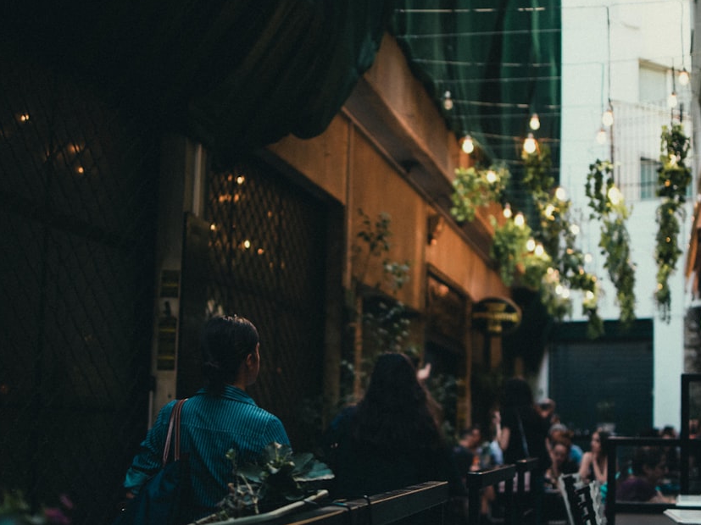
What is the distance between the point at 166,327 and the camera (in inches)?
253

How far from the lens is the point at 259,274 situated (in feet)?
27.8

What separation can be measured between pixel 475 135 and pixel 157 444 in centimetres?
1059

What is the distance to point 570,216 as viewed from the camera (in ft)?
47.6

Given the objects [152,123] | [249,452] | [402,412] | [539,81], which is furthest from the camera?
[539,81]

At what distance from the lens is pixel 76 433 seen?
564 centimetres

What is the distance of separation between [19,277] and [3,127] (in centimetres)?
76

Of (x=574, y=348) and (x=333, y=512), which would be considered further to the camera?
(x=574, y=348)

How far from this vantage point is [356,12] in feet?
24.1

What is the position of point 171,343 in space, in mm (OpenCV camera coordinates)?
(-1154, 522, 6411)

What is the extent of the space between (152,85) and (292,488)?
12.6ft

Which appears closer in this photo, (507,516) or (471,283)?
(507,516)

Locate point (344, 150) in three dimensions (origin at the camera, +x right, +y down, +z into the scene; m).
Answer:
(-0.06, -1.18, 10.40)

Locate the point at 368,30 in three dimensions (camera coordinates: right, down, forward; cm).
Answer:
(14, -181, 772)

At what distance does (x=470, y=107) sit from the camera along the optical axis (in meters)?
12.3

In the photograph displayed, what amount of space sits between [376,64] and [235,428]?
719 centimetres

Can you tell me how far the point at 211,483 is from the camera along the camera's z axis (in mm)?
3354

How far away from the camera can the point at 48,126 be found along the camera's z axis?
5.38 metres

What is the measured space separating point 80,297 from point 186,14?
1724 millimetres

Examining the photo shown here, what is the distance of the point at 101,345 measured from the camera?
6.00 m

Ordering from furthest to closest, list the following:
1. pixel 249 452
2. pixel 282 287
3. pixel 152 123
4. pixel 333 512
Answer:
pixel 282 287, pixel 152 123, pixel 249 452, pixel 333 512

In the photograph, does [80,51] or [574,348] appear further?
[574,348]

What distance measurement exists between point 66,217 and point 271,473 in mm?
3393
